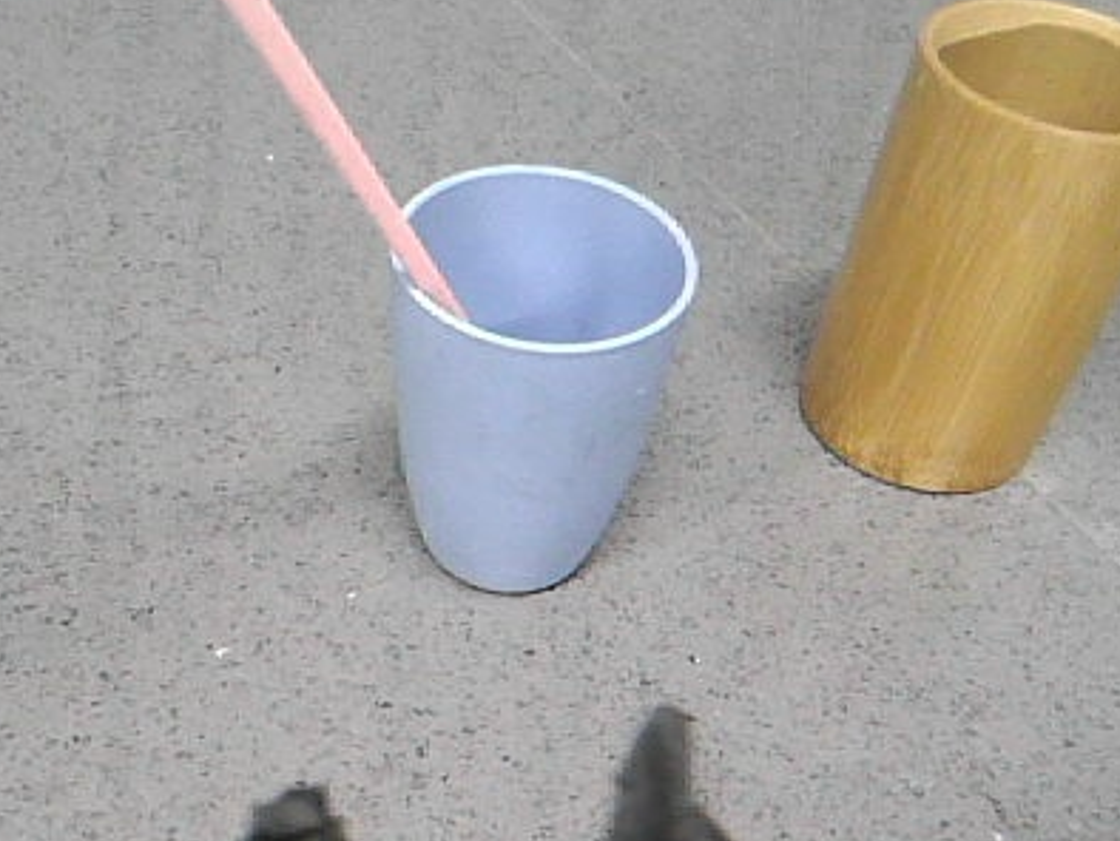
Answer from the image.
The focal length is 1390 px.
One person says the blue cup is left of the yellow-brown bamboo cylinder at (1002, 274) in the camera view; another says right. Which word did the mistaken person use: left or right?
Right
A tight bounding box around the blue cup must grow to also include the yellow-brown bamboo cylinder at (1002, 274). Which side edge has to be pushed outward, the right or left one?
Right
